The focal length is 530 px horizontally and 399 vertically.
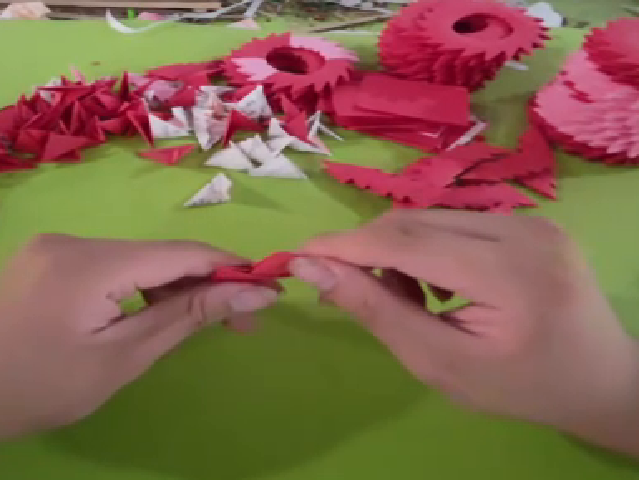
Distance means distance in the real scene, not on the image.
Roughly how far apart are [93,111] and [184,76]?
0.076 meters

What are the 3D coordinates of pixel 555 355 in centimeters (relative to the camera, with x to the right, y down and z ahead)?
(6.8, 4.1, 18.7)

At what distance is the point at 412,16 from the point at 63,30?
30.0cm

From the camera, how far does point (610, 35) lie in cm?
31.8

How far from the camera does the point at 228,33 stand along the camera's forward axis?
1.386ft

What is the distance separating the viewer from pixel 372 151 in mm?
354

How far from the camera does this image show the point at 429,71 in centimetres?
37.4

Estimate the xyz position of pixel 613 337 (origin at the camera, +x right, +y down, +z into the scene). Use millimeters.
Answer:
(87, 35, 191)

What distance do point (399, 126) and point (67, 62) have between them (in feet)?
0.909

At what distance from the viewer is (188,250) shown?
19.7 cm

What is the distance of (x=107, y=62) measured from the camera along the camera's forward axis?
380mm

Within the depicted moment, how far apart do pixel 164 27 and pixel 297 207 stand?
10.64 inches

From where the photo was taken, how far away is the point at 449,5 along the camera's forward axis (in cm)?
36.6

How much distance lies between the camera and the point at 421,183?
316 millimetres

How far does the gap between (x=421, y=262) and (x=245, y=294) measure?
64 millimetres

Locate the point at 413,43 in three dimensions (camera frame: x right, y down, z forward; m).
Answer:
(0.069, -0.186, 0.357)

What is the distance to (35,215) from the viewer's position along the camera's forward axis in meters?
0.289
